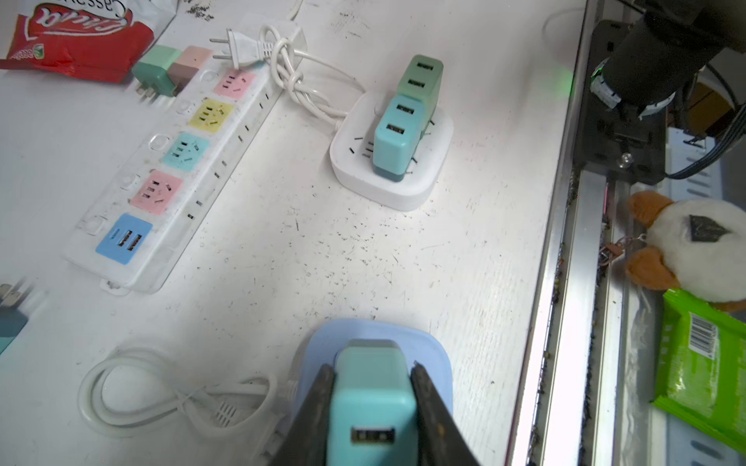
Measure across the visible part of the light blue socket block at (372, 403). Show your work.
Real size ≈ 2.4 cm
Endpoints: (330, 403), (416, 403)
Apparent size = 416 − 330 = 86 px
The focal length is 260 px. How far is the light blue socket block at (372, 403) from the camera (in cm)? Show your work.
Distance from the camera = focal length × real size ÷ apparent size = 260 × 2.4 ÷ 86 = 7.3 cm
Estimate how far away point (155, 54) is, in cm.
29.8
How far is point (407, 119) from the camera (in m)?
0.184
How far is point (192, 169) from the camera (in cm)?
23.3
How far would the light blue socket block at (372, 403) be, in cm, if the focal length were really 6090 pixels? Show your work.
Distance from the camera = focal length × real size ÷ apparent size = 6090 × 2.4 ÷ 86 = 170.0 cm
